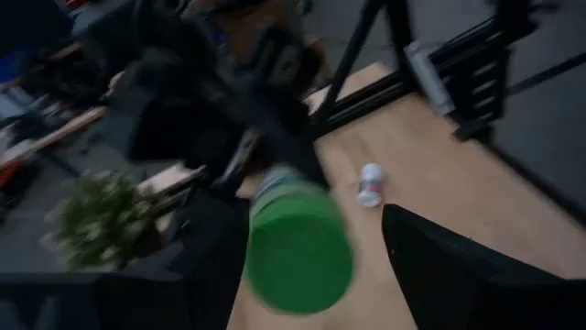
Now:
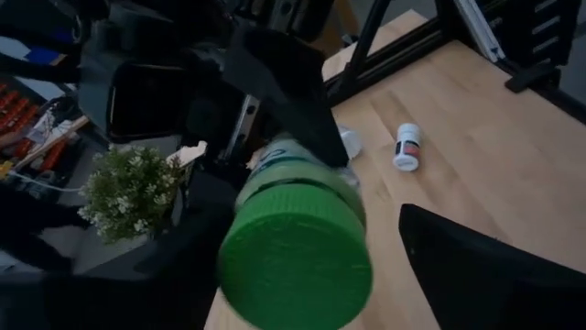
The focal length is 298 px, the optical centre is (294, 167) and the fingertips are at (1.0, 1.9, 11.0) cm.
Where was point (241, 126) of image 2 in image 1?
[238, 156]
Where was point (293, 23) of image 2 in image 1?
[288, 78]
